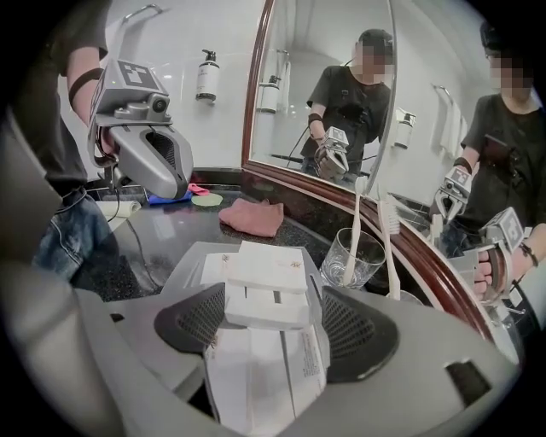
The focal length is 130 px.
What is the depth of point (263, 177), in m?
0.380
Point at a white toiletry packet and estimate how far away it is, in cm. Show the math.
Pixel: (260, 266)
Opposite edges: (232, 262), (304, 272)
Span in pixels = sqrt((304 - 232)^2 + (272 - 262)^2) = 73 px
Physical span ≈ 8.9 cm
Depth = focal length * physical span / span in pixels = 130 * 8.9 / 73 = 15.8 cm
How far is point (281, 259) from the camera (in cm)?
15.8
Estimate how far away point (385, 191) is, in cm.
19.3
